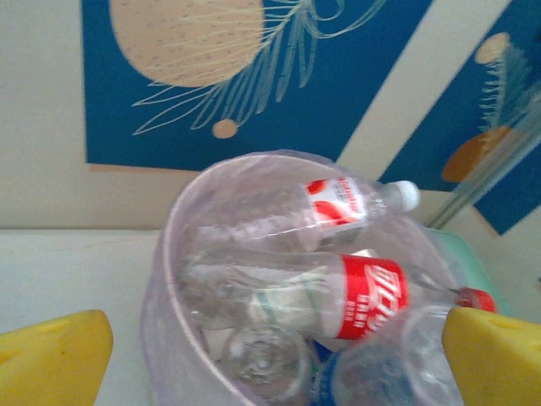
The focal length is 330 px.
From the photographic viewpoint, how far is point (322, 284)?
0.752 feet

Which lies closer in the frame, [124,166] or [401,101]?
[124,166]

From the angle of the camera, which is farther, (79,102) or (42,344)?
(79,102)

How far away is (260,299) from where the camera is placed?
232 millimetres

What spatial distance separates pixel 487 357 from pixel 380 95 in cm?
51.7

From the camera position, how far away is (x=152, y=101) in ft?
1.439

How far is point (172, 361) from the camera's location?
0.674 feet

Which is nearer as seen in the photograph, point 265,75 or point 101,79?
point 101,79

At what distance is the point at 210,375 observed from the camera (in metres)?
0.183

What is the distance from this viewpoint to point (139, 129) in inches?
18.23

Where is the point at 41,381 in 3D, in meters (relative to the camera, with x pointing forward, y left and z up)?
(0.068, 0.048, -0.037)

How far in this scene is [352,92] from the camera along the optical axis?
20.29 inches

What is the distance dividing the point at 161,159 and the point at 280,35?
0.815 ft

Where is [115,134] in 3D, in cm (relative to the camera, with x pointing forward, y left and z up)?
(45.8, 21.6, 9.4)

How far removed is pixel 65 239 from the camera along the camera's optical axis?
52.3 cm

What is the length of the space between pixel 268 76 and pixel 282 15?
0.259ft

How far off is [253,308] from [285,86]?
343 millimetres

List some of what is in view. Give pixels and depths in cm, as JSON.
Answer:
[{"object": "red-labelled bottle", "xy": [372, 296], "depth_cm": 22.2}, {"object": "white-capped bottle", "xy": [347, 203], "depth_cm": 29.4}]
